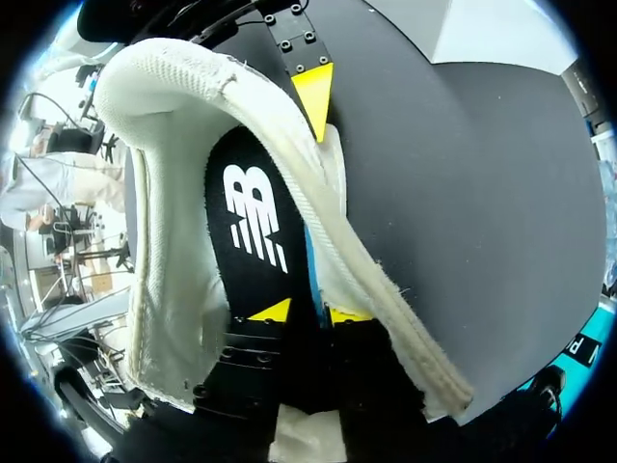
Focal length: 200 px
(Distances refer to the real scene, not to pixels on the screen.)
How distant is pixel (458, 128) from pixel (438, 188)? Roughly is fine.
49 millimeters
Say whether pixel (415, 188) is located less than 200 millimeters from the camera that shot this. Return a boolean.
true
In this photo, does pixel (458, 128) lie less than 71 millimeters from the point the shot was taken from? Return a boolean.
false
